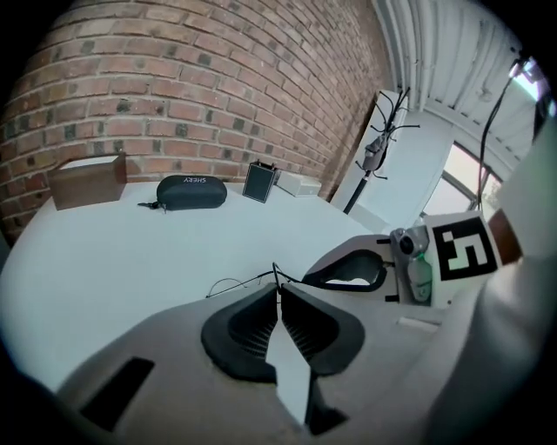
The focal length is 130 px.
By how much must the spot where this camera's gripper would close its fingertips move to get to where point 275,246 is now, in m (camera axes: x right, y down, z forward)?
(-0.014, 0.008, 0.176)

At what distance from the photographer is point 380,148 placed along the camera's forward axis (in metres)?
0.70

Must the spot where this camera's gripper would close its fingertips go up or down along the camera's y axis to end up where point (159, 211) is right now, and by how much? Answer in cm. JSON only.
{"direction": "up", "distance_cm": 7.0}

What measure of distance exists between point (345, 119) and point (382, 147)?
1.147ft

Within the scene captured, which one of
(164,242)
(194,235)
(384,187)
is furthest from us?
(384,187)

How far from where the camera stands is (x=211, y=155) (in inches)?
16.67

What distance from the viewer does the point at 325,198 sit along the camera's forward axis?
136.7 cm

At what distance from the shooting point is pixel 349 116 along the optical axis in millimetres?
799

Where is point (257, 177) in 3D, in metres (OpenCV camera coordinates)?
(-0.068, -0.133, 0.411)

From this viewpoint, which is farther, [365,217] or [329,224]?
[365,217]

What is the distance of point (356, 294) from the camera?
11.1cm

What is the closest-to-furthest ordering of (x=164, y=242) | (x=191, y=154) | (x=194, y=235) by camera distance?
(x=164, y=242)
(x=194, y=235)
(x=191, y=154)

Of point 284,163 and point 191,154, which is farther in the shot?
point 284,163

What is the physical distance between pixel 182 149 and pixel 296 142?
0.55 metres

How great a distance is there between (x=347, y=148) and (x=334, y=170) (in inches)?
10.03

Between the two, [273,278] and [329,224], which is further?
[329,224]

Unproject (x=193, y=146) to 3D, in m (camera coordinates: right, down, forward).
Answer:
(-0.283, -0.243, 0.362)

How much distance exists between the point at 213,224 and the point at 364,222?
4.325 feet

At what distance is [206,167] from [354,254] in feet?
1.71

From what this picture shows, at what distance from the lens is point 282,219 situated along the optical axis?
1.327ft

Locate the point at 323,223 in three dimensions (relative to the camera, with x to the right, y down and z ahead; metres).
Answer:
(0.170, 0.019, 0.482)

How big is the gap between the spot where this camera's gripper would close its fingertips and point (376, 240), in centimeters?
11.3

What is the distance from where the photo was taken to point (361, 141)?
3.324 ft

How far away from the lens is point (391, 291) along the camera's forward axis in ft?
0.30

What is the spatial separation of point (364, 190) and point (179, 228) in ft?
4.68

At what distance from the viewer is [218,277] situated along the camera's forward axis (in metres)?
0.18

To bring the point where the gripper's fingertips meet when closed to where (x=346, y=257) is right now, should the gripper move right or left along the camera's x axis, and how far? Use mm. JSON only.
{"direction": "right", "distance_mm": 72}
